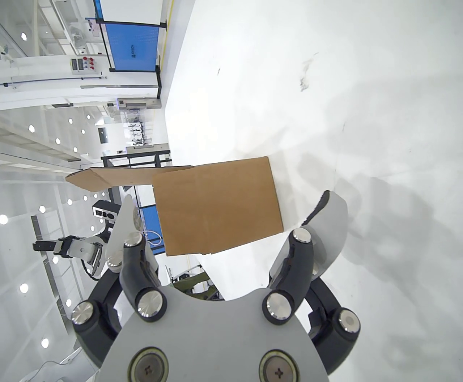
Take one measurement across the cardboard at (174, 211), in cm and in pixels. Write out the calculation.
Actual size ~ 7.9 cm
Opposite edges: (172, 167), (177, 254)
Apparent size = sqrt((177 - 172)**2 + (254 - 167)**2) = 87 px
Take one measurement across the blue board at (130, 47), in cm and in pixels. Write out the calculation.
Actual size ~ 72.6 cm
Opposite edges: (110, 47), (156, 48)
Apparent size = sqrt((156 - 110)**2 + (48 - 47)**2) = 46 px
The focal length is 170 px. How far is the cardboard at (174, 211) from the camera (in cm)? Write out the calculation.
Distance = focal length * actual size / apparent size = 170 * 7.9 / 87 = 15.4 cm
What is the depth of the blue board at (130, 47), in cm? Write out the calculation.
Distance = focal length * actual size / apparent size = 170 * 72.6 / 46 = 268.3 cm
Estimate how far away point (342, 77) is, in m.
0.096
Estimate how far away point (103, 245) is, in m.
0.385
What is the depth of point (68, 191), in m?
4.588
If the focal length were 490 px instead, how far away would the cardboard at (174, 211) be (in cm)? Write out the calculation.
Distance = focal length * actual size / apparent size = 490 * 7.9 / 87 = 44.5 cm
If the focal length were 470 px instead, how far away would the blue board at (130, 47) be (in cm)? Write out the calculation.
Distance = focal length * actual size / apparent size = 470 * 72.6 / 46 = 741.8 cm
